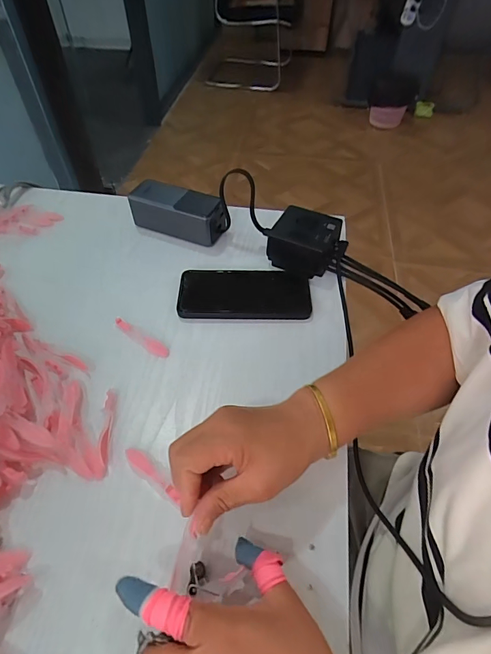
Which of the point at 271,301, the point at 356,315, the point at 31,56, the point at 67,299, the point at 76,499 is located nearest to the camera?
the point at 76,499

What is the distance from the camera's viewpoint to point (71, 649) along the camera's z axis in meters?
0.26

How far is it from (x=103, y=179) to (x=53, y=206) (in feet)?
4.84

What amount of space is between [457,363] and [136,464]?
0.981 ft

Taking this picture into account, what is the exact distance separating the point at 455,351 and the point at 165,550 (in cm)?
29.2

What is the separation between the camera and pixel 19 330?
1.448ft

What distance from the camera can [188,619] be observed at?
0.736 ft

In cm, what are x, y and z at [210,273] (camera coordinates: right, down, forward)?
(-4.5, -6.8, 49.1)

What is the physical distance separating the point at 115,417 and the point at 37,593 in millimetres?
143

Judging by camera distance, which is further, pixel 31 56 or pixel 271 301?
pixel 31 56

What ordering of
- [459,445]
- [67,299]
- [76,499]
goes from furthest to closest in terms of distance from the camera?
[67,299] → [76,499] → [459,445]

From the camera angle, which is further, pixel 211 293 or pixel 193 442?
pixel 211 293

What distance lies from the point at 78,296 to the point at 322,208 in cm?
195.1

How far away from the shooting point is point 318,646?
226 mm

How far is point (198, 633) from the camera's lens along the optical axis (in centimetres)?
22.2

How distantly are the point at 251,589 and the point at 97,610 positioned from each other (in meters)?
0.11

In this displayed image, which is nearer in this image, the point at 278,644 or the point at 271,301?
the point at 278,644

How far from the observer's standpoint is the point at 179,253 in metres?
0.54

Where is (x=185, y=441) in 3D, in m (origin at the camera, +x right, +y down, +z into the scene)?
(-0.043, 0.081, 0.272)

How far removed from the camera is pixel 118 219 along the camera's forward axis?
0.59m

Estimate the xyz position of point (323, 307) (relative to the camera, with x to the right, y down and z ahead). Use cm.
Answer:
(9.5, -2.4, 46.6)

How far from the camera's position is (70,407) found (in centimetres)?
37.1

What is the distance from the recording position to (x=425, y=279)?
6.025 feet
